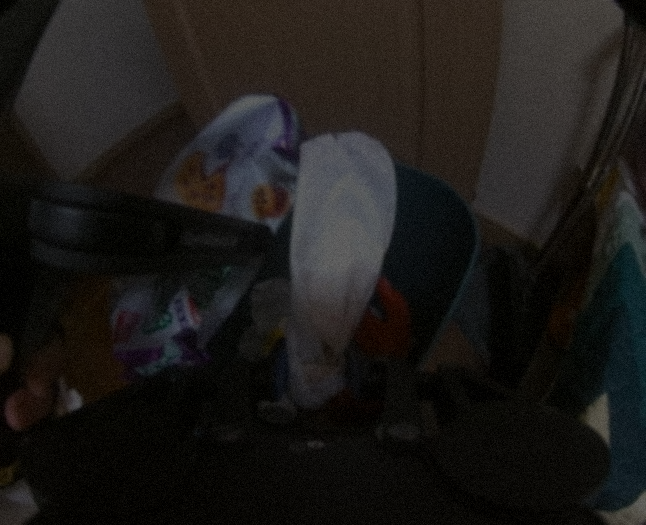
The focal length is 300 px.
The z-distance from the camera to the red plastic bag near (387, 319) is 27.7 cm.
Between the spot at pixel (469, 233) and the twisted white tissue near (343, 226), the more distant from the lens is the spot at pixel (469, 233).
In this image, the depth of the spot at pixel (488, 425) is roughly 5.3 cm.
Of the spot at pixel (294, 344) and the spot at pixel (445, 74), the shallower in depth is the spot at pixel (294, 344).
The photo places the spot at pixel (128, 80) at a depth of 123.7 cm.
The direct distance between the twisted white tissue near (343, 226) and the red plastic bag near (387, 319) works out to 17.5 cm.
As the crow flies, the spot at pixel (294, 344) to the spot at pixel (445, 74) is 48.2 cm.
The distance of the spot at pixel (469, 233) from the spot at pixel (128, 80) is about 195.9 cm.
